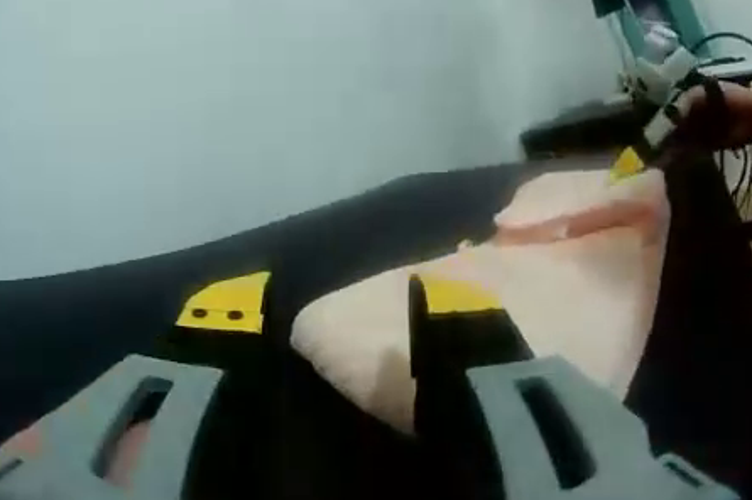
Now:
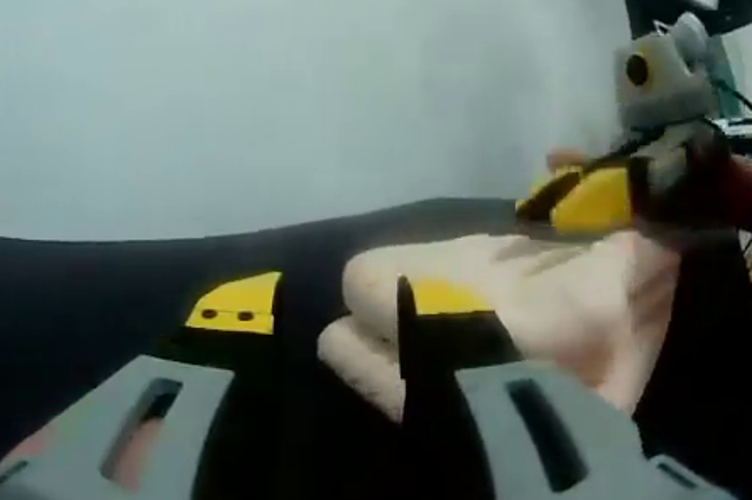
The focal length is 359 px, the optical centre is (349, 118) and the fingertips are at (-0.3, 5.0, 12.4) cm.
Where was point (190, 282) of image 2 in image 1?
[181, 285]
